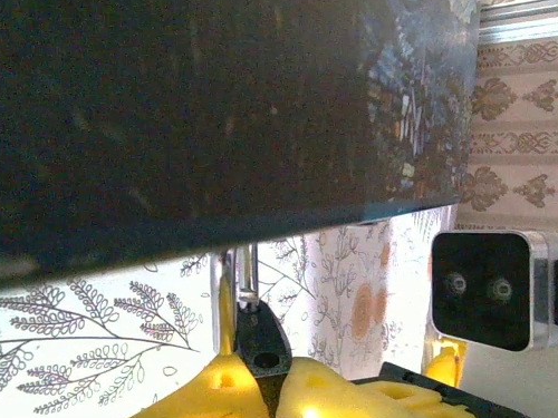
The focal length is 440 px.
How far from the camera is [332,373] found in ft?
0.273

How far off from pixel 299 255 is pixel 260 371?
0.125 meters

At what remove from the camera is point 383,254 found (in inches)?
12.87

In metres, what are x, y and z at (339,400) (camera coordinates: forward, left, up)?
(0.072, -0.010, -0.032)

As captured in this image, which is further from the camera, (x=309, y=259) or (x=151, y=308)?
(x=309, y=259)

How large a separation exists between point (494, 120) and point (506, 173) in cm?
8.5

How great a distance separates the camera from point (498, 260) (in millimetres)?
153

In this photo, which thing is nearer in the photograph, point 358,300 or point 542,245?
point 542,245

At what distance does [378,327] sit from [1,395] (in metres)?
0.280

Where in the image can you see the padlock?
(265, 343)

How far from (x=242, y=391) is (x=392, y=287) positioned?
295 mm

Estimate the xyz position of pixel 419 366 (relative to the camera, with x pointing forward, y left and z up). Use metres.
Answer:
(0.473, -0.154, -0.173)

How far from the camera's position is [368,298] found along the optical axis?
11.91 inches

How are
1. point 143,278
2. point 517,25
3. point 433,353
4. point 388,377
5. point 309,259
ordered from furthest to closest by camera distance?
point 517,25, point 433,353, point 309,259, point 388,377, point 143,278

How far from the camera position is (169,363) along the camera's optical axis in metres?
0.135

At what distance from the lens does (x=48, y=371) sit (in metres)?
0.099

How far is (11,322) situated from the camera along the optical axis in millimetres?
91

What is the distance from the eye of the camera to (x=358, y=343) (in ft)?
0.960
